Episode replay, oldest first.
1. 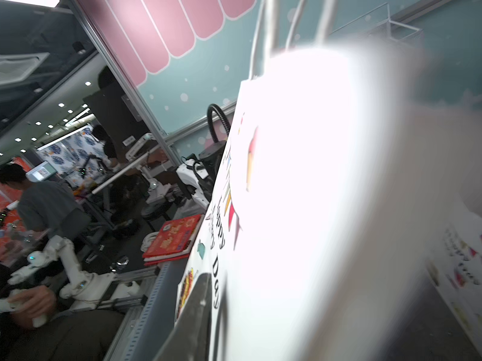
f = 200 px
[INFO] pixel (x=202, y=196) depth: 24 inches
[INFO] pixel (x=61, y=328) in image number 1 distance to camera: 28 inches
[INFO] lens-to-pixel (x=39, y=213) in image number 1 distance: 74 inches
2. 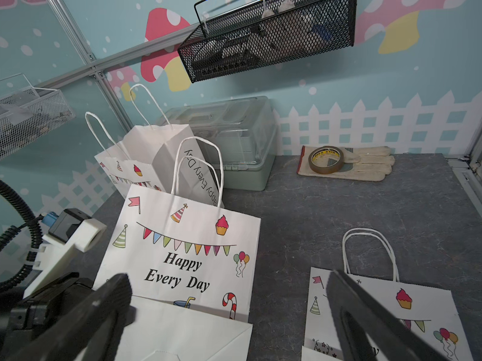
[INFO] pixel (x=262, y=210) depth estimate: 23 inches
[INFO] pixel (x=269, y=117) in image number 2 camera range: 25 inches
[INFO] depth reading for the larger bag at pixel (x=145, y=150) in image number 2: 22 inches
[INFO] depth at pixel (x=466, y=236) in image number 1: 11 inches
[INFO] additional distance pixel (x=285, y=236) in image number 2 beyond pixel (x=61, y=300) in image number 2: 12 inches
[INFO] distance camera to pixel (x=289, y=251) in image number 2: 19 inches
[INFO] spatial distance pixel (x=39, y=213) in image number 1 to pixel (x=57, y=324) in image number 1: 68 inches
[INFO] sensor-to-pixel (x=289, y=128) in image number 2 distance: 28 inches
